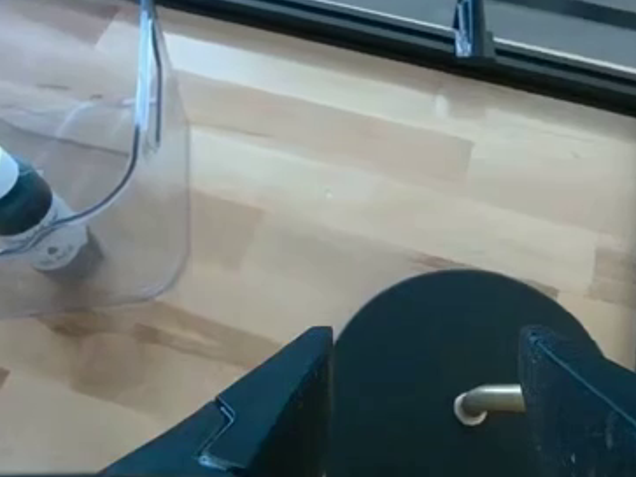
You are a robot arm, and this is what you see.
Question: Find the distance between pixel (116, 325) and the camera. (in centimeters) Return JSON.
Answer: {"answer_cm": 33.1}

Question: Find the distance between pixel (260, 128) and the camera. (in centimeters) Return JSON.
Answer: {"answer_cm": 38.9}

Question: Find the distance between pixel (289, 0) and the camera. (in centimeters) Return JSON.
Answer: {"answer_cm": 42.5}

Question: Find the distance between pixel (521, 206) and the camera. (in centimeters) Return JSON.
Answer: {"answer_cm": 34.7}

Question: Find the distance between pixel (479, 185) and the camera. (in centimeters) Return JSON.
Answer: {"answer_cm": 35.6}

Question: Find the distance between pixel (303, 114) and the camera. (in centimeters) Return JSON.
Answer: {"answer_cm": 39.2}

